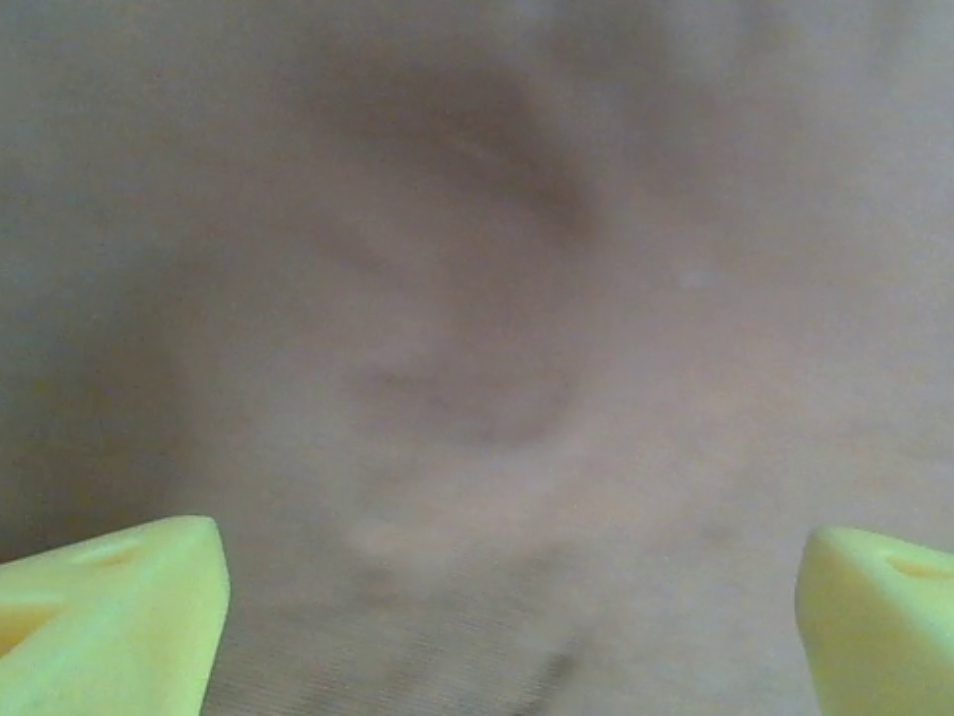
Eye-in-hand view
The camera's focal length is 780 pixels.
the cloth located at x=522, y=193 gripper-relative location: 0.00 meters right / 0.02 meters up / 0.09 meters forward
